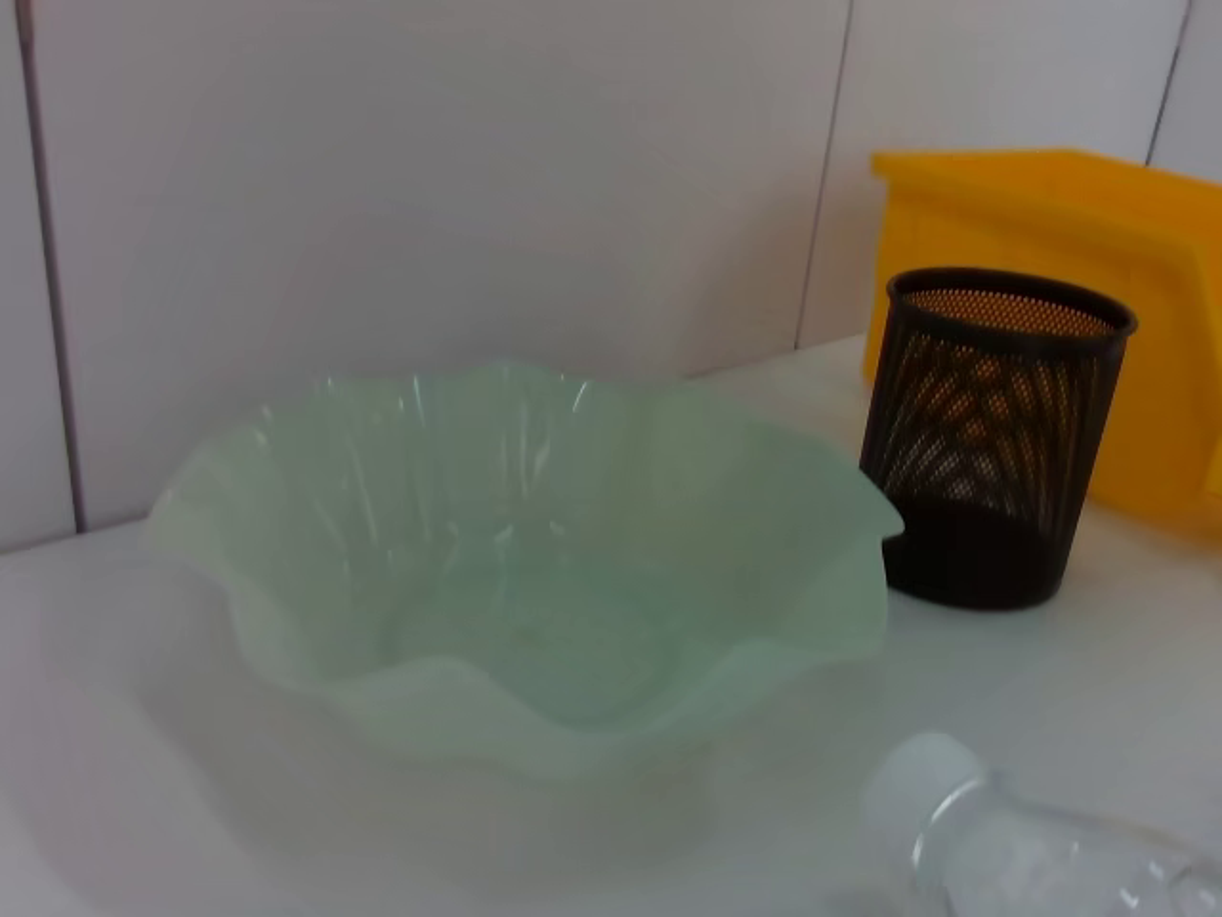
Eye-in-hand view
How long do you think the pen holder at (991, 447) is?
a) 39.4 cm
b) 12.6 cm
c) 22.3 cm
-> b
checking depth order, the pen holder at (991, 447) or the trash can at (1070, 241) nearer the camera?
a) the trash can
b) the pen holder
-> b
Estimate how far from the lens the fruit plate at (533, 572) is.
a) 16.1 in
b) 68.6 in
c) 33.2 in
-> a
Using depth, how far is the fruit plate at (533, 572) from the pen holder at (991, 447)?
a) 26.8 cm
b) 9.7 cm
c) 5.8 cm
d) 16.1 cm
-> d
